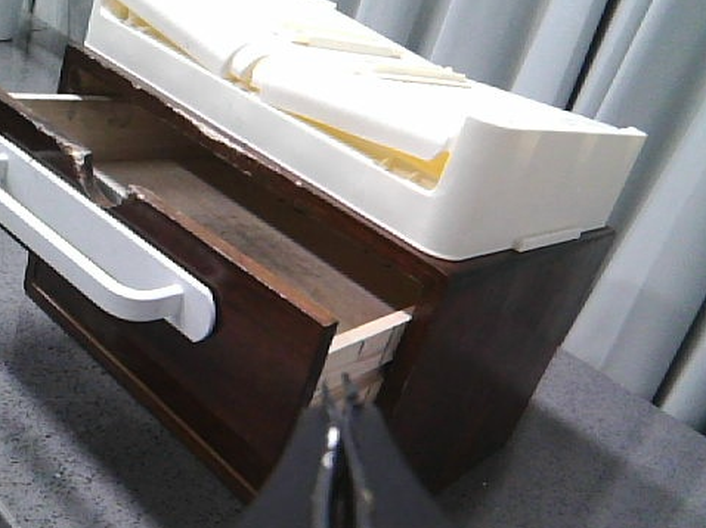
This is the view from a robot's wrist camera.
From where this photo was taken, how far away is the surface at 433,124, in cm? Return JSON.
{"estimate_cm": 36.1}
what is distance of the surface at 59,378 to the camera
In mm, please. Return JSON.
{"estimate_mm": 510}
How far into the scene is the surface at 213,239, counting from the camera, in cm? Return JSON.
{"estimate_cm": 34.7}
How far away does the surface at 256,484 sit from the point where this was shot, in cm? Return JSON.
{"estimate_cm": 42.7}
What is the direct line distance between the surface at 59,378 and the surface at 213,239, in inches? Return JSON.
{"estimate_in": 9.2}
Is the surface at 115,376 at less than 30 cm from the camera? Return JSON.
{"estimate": false}
